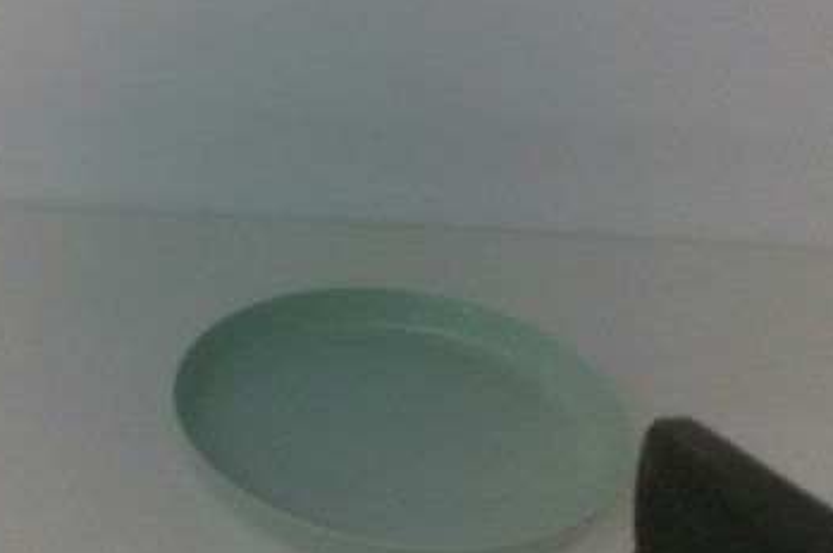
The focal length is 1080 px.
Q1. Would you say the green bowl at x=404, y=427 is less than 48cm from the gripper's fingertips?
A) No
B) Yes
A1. B) Yes

